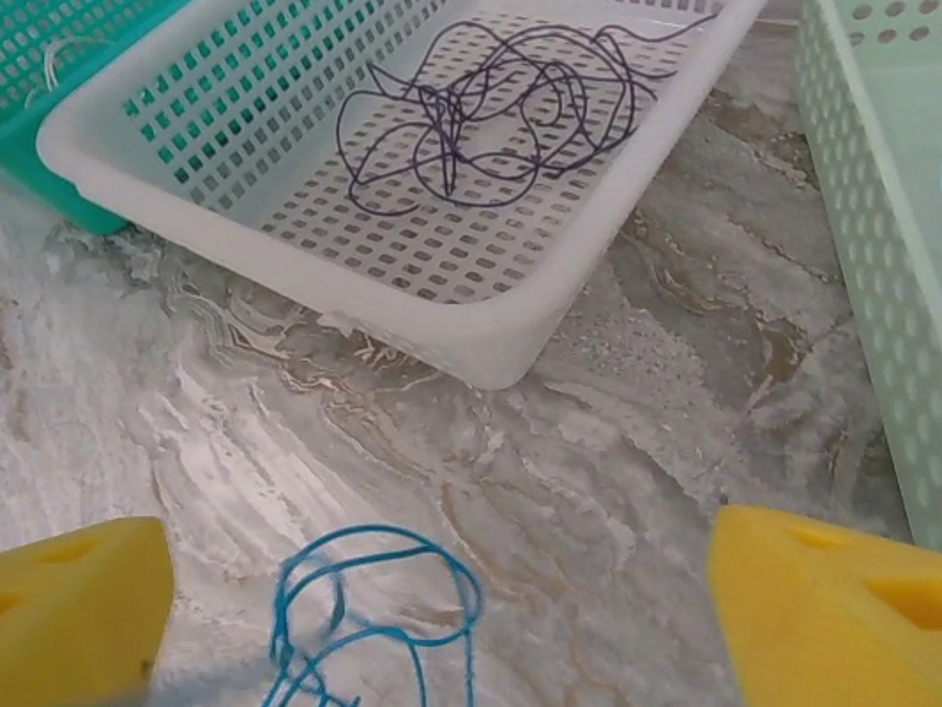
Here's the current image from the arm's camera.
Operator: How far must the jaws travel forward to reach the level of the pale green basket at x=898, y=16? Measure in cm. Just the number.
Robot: 30.3
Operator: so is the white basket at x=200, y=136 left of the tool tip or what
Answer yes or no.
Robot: yes
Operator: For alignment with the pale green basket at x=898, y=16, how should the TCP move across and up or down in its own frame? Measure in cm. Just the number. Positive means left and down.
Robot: (-23.8, -4.7)
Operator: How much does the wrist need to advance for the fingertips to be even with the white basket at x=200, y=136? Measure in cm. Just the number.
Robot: 29.3
